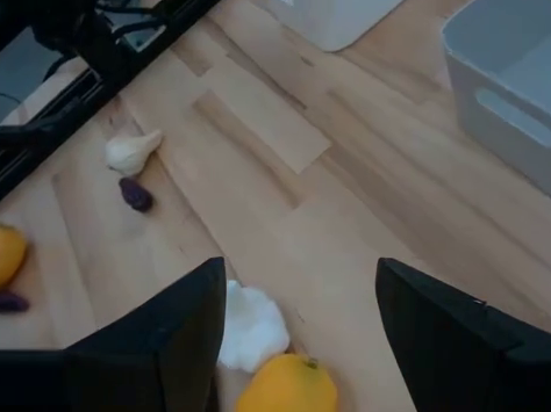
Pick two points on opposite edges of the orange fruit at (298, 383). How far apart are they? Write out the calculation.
True size ~ 5.0 cm
Edges: (250, 383), (334, 383)
Size in pixels = 334 - 250 = 84 px
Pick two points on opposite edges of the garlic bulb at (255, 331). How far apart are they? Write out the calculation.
True size ~ 5.4 cm
Edges: (250, 373), (261, 290)
Size in pixels = sqrt((261 - 250)**2 + (373 - 290)**2) = 84 px
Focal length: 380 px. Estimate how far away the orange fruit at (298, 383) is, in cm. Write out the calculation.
Distance = focal length * true size / size in pixels = 380 * 5.0 / 84 = 22.6 cm
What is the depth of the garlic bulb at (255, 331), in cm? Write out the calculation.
Distance = focal length * true size / size in pixels = 380 * 5.4 / 84 = 24.4 cm
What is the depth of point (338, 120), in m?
0.341
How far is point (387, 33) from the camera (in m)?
0.362
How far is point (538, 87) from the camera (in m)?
0.275
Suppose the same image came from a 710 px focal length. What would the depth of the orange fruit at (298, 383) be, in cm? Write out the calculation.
Distance = focal length * true size / size in pixels = 710 * 5.0 / 84 = 42.3 cm
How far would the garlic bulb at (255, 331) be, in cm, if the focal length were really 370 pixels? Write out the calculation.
Distance = focal length * true size / size in pixels = 370 * 5.4 / 84 = 23.8 cm
